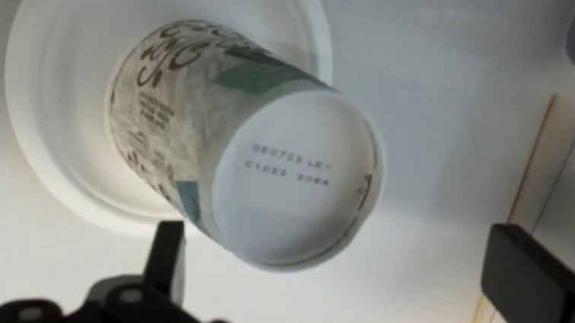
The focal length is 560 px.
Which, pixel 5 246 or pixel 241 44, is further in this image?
pixel 5 246

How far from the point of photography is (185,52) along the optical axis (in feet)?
0.703

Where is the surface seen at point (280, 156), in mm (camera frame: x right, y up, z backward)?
(-3, 2, -172)

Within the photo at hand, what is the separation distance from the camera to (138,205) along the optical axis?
0.272 meters

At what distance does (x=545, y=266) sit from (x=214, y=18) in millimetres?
175

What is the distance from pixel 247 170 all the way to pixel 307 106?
0.026 m

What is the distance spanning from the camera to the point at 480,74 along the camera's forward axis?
349mm

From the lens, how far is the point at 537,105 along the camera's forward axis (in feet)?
1.248

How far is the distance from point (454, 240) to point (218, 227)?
0.257 m

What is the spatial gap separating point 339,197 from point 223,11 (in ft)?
0.385

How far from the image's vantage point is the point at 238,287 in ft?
1.042

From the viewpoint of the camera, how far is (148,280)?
4.74 inches

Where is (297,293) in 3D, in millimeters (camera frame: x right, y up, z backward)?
(6, -81, -339)

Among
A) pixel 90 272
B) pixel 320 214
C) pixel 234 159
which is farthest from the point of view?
pixel 90 272

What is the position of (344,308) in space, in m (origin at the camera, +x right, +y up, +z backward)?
(0.036, -0.095, -0.361)

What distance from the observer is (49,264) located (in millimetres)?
260

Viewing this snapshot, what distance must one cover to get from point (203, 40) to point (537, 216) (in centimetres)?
29.9

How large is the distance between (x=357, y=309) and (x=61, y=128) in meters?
0.221

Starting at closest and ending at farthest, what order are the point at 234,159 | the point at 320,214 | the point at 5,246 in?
1. the point at 234,159
2. the point at 320,214
3. the point at 5,246

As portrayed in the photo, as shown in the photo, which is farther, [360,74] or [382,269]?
[382,269]

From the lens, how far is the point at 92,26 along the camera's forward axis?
0.235 m

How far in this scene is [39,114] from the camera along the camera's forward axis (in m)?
0.237

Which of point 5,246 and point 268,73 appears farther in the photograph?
point 5,246
